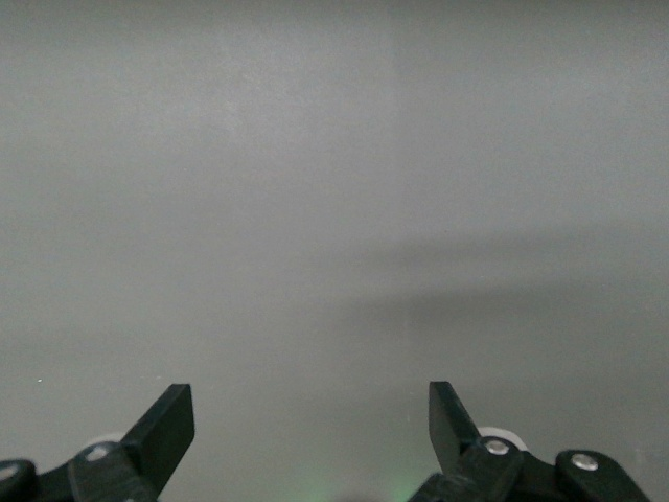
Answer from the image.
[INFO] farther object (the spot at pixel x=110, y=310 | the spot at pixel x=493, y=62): The spot at pixel x=110, y=310
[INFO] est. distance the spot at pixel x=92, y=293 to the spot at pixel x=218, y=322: 7 in
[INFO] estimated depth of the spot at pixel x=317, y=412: 24 in
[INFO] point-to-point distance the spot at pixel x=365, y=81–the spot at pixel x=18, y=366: 26 in
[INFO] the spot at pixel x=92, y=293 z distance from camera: 23 in
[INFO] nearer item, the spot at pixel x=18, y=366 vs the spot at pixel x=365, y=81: The spot at pixel x=365, y=81
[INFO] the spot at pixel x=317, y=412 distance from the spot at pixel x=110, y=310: 14 in
